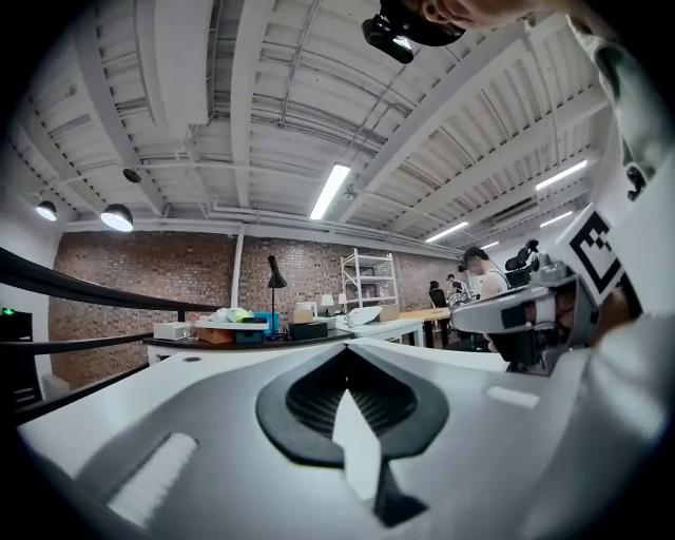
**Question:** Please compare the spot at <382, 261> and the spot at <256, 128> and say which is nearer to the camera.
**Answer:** the spot at <256, 128>

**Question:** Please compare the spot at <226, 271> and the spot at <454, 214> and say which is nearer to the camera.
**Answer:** the spot at <226, 271>

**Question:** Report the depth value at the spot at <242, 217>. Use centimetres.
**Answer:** 256 cm

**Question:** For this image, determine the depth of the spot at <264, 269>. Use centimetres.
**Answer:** 285 cm

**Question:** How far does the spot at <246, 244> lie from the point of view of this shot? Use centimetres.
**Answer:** 282 cm

